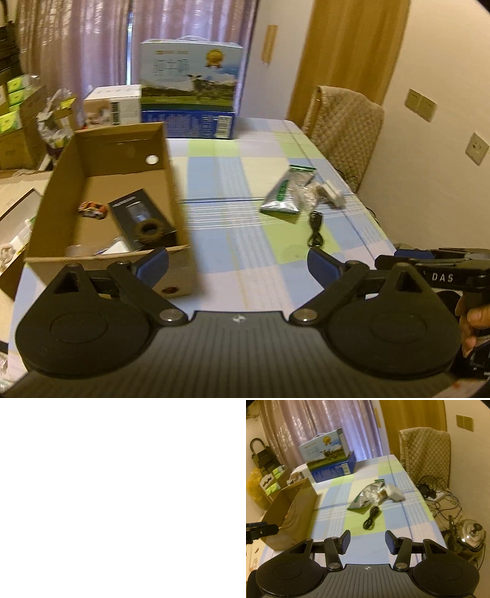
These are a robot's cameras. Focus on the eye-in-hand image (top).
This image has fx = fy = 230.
**Tell me the distance between the camera and the toy car at (91, 210). I need it in m.**
0.385

**Tell me the distance between the camera and the desk at (233, 171). I need it in m.**
0.588

**Tell me the distance between the camera and the black carton at (130, 211). I need it in m.**
0.369

**Tell me the distance between the camera and pixel (227, 307). I need it in m.**
0.317

**Tell me the distance between the camera and the silver-and-green pouch at (283, 198). I need it in m.**
0.494

**Tell me the distance between the camera and pixel (202, 118). I need it in m.**
0.646

**Need depth of pixel (88, 250) from the camera. I need it in m.**
0.327

**What is the distance between the toy car at (91, 210) and the black carton at (130, 211), measured point to point? I need it in m.**
0.104

